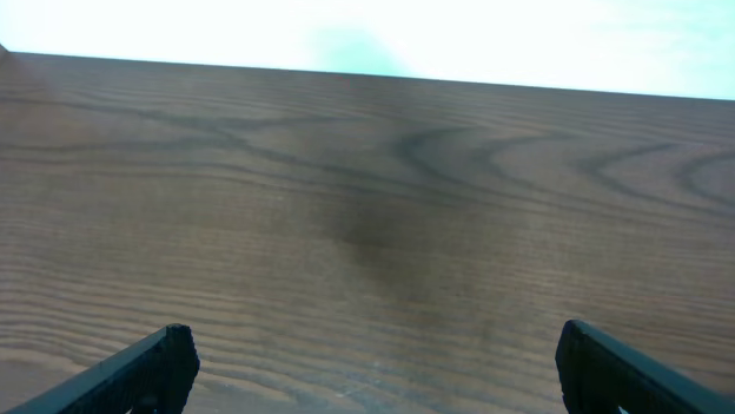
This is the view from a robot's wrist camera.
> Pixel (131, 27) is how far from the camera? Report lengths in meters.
around 0.44 m
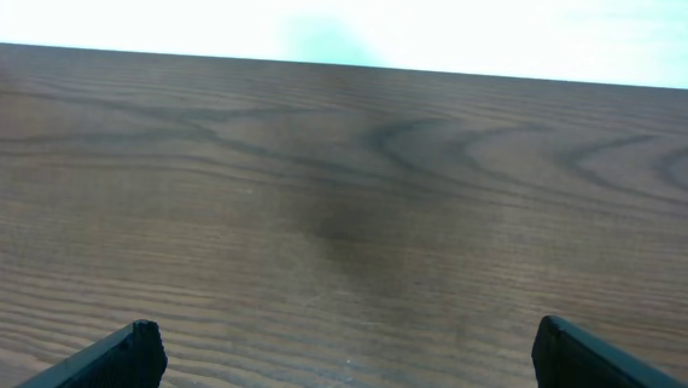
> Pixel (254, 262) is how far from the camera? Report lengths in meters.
around 0.36 m
